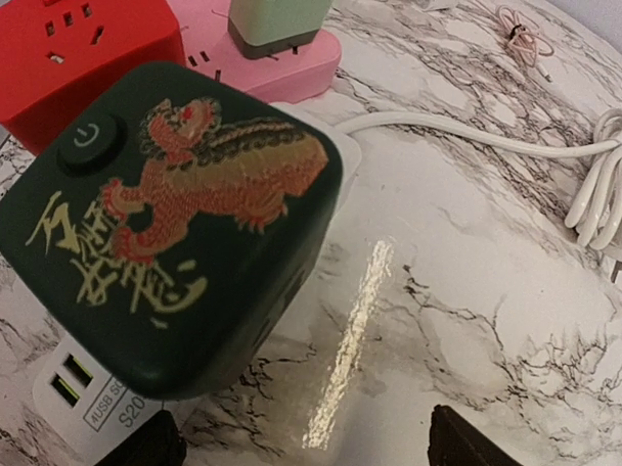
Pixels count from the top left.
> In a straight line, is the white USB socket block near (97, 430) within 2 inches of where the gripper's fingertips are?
Nope.
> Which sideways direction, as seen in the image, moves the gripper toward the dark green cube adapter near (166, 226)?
Left.
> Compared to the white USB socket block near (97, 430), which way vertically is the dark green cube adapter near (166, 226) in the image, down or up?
Up.
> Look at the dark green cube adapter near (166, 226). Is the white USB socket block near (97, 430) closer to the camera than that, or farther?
Farther.
